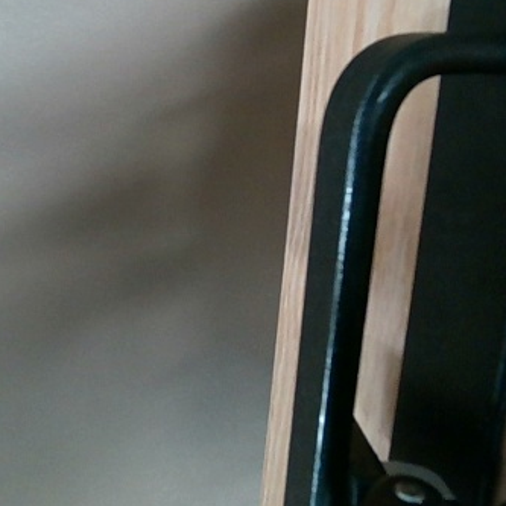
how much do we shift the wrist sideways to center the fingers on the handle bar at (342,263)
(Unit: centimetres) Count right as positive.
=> +4.0
